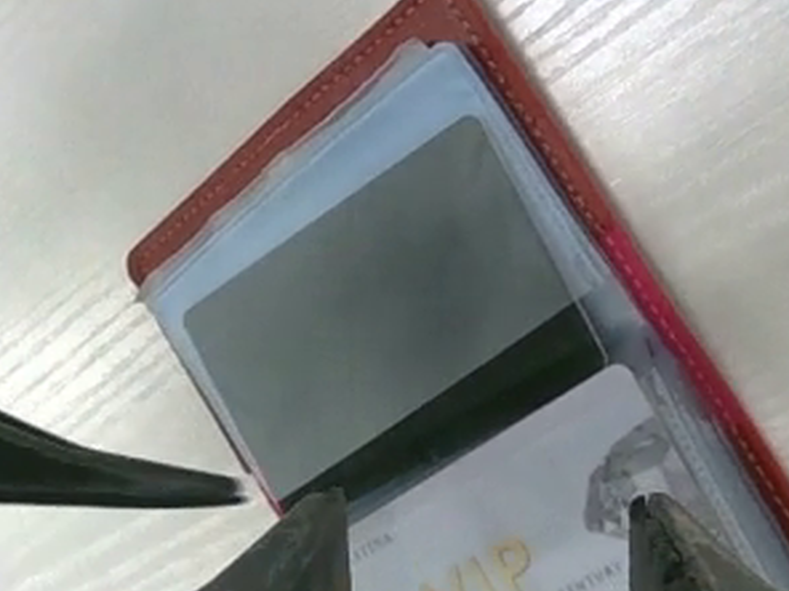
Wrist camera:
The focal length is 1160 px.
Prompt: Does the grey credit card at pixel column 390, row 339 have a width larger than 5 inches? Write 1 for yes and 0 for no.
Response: 0

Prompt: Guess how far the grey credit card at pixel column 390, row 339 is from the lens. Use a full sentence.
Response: From where the picture was taken, the grey credit card at pixel column 390, row 339 is about 23.0 centimetres away.

